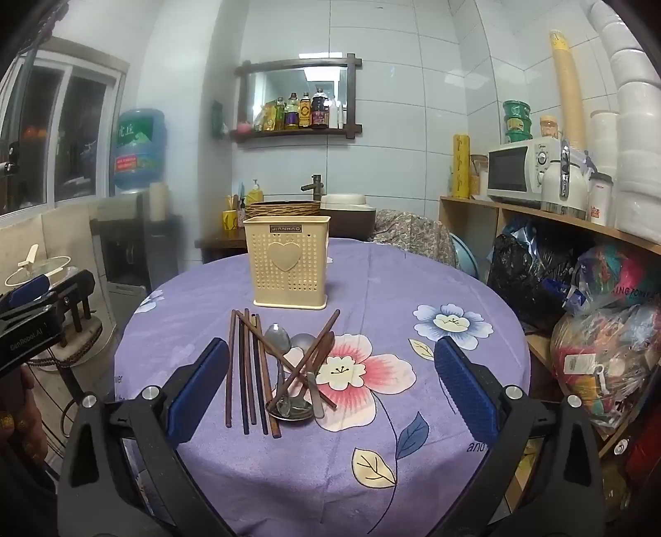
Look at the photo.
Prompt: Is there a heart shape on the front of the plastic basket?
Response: Yes, there is a heart shape on the front of the basket.

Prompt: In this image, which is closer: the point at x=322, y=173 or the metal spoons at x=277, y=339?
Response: the metal spoons at x=277, y=339

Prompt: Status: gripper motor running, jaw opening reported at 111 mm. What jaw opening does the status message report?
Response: The status message reports a jaw opening of 111 mm.

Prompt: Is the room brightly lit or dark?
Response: The room is brightly lit, with light reflecting off the white wall tiles.

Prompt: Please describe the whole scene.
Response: A round table with a flowered cloth stands in a tiled room, with a plastic basket, chopsticks and spoons on top. Two dark gripper arms with blue pads reach in from the bottom of the view. Behind the table are a mirror with a shelf of bottles, a window on the left, and shelves with a microwave and full plastic bags on the right.

